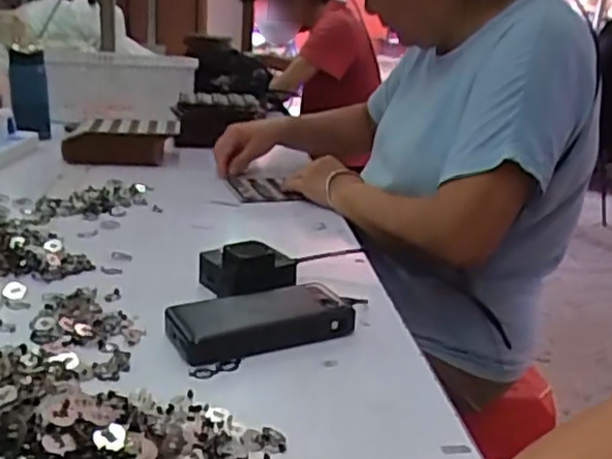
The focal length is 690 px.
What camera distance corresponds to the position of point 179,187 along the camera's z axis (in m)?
1.05

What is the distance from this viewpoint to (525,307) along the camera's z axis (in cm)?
94.9

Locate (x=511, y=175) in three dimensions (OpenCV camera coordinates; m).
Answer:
(0.228, -0.060, 0.769)

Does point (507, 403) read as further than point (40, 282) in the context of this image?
Yes

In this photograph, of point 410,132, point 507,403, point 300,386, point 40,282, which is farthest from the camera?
point 507,403

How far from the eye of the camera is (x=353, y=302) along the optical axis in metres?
0.67

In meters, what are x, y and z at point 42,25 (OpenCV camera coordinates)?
(-0.860, -0.667, 2.303)

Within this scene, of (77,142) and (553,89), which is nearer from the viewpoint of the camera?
(553,89)

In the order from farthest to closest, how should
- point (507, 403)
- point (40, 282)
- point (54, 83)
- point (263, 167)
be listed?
point (54, 83) > point (263, 167) > point (507, 403) > point (40, 282)

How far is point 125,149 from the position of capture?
116.5 centimetres

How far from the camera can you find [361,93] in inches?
91.78

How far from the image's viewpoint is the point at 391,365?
1.880 feet

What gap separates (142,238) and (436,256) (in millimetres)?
351

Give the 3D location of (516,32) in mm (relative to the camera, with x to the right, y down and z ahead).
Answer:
(252, -235, 833)

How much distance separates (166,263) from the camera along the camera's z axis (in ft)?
2.49

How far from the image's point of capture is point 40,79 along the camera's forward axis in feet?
4.20

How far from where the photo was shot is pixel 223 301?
61.0 centimetres

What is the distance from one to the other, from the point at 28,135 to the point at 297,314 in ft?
2.71

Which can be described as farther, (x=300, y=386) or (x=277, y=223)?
(x=277, y=223)

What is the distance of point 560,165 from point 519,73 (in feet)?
0.40

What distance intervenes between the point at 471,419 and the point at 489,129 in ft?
1.55

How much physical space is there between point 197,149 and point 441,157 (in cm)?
58.3

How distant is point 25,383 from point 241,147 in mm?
704
